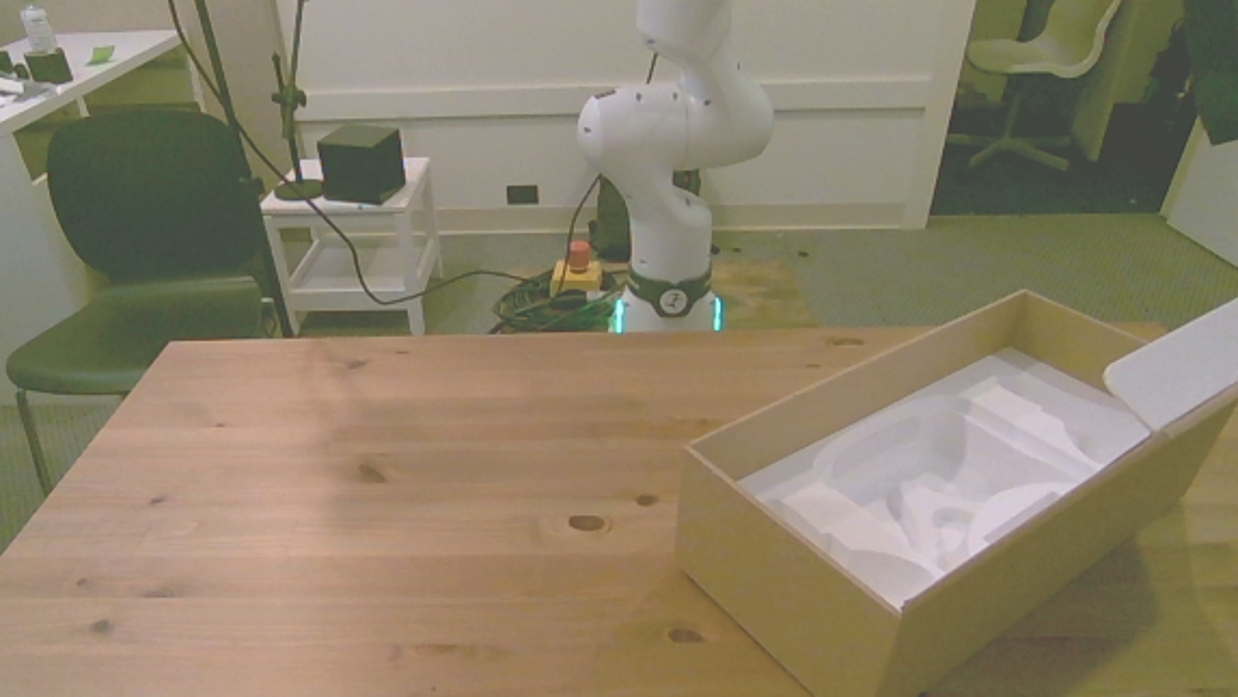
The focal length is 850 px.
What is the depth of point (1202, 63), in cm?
40.5
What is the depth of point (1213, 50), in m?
0.401
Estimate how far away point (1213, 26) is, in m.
0.399
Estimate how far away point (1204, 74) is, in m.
0.405
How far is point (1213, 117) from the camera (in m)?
0.404
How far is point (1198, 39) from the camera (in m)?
0.406
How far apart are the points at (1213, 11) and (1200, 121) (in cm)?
4.9
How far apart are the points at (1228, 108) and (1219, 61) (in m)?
0.023
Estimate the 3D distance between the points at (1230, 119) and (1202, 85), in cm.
2.2
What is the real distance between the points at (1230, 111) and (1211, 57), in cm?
2.8
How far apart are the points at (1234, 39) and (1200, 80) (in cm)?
2.1
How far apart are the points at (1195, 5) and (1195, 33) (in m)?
0.013
